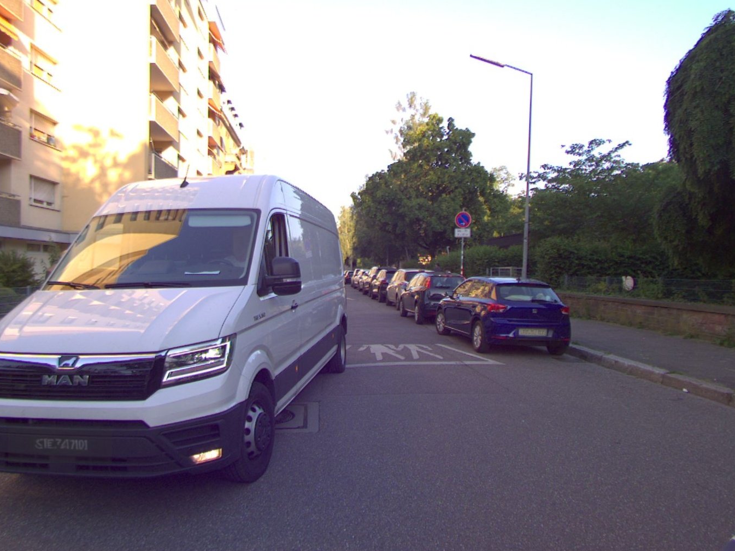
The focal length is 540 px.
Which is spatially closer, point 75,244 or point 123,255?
point 75,244

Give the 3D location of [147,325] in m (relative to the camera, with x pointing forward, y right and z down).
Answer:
(3.34, -1.41, 0.31)

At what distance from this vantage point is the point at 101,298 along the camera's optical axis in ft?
12.1

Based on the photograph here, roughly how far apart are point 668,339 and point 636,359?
8.40 ft

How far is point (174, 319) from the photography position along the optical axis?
3.45 meters

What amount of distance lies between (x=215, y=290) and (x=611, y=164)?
18745 millimetres

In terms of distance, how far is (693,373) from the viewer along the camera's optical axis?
793 centimetres

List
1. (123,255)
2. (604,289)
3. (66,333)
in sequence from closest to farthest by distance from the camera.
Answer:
(66,333) → (123,255) → (604,289)

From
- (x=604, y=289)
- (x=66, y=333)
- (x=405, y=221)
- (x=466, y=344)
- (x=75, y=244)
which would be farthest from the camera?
(x=405, y=221)

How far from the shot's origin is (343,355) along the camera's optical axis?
28.6 feet

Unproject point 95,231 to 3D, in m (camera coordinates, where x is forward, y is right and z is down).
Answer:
(4.79, -2.51, -0.39)

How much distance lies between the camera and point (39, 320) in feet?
11.4

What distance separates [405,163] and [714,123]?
3393cm

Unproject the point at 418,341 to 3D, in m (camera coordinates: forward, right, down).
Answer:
(11.57, 1.05, 1.34)

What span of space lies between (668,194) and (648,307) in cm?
271

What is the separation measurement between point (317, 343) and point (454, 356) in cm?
412

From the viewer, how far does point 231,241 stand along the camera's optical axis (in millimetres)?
4336

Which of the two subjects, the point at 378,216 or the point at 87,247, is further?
the point at 378,216

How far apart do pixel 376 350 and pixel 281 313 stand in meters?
5.79

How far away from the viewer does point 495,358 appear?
384 inches

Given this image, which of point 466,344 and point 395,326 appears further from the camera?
point 395,326

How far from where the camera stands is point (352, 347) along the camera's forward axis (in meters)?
10.8

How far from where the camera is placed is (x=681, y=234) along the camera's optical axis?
12.0m
